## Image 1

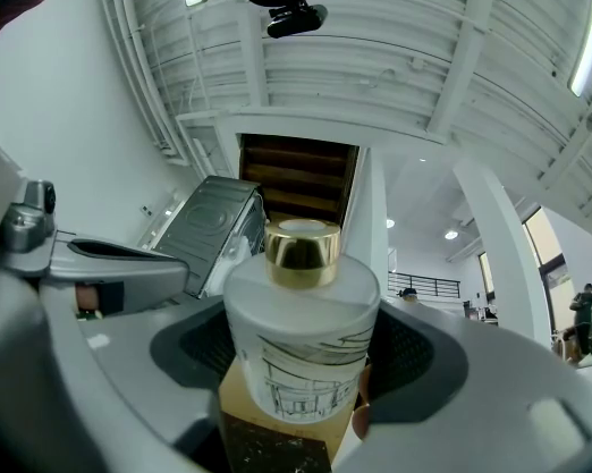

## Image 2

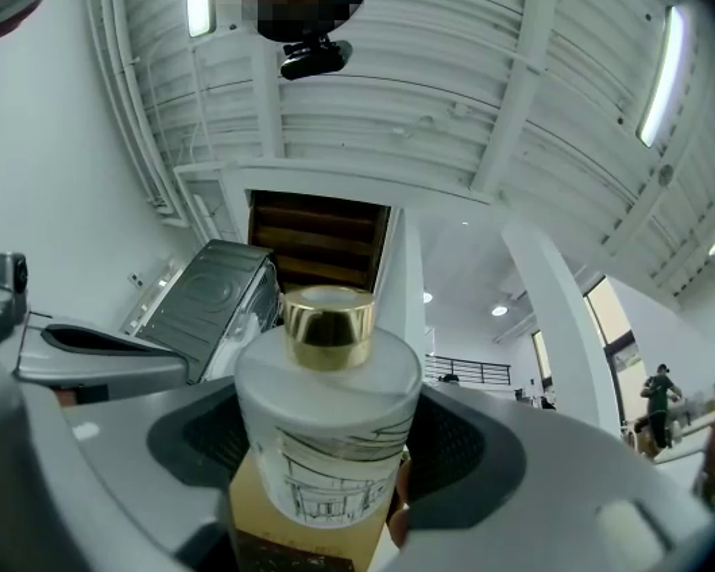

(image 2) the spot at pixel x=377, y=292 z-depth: 2.1 metres
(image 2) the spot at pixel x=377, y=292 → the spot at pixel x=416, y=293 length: 1.1 metres
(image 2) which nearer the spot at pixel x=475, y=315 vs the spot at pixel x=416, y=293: the spot at pixel x=416, y=293
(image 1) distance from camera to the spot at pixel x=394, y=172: 3.5 metres
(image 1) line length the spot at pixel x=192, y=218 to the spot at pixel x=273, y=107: 1.1 metres
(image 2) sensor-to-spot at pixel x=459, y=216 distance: 1.5 metres
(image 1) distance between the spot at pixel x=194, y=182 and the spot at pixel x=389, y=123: 3.0 metres
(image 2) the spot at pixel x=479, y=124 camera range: 1.1 metres
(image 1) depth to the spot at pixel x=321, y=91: 1.2 metres
